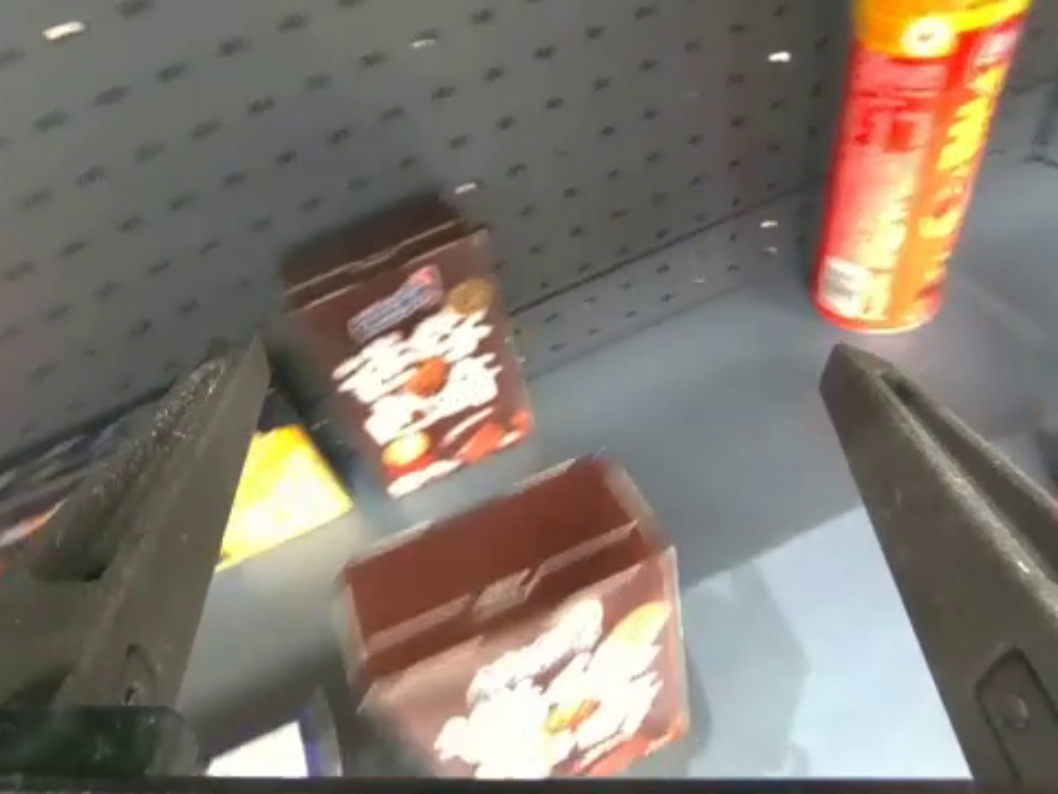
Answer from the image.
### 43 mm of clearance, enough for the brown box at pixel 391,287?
No.

